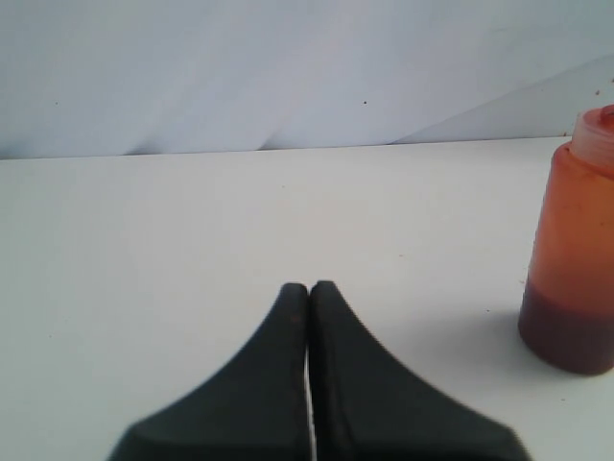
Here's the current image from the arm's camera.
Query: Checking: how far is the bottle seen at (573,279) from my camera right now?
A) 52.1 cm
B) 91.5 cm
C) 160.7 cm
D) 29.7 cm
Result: D)
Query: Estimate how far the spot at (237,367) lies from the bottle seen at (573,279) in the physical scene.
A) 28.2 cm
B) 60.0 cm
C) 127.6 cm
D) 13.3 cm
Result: A)
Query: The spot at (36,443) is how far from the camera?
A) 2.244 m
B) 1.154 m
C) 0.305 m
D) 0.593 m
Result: C)
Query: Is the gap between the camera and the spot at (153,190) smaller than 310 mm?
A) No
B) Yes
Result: A)
